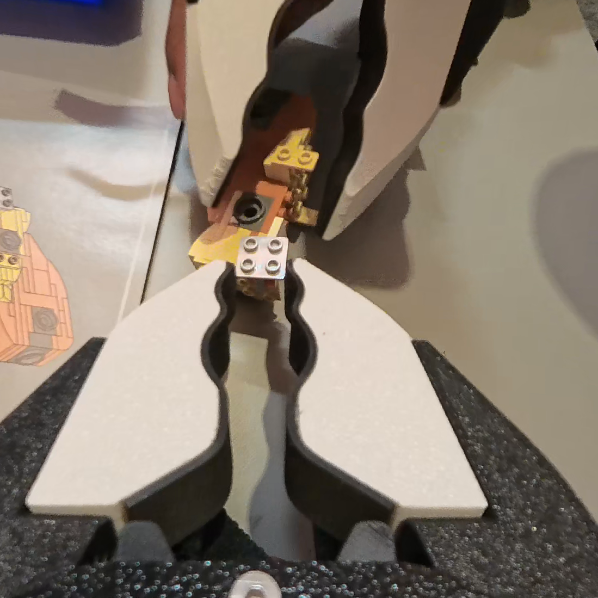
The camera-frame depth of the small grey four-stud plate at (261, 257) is 14.1 cm.
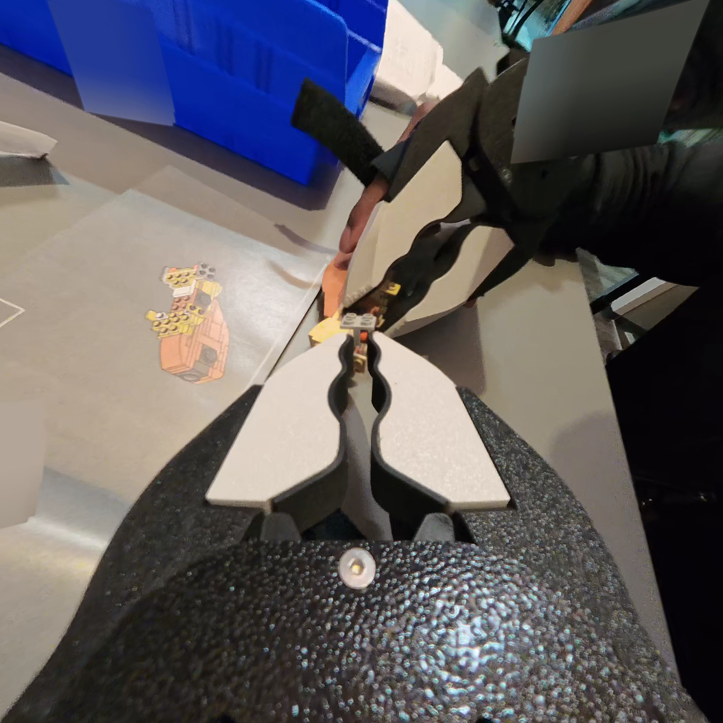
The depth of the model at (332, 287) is 18.3 cm.
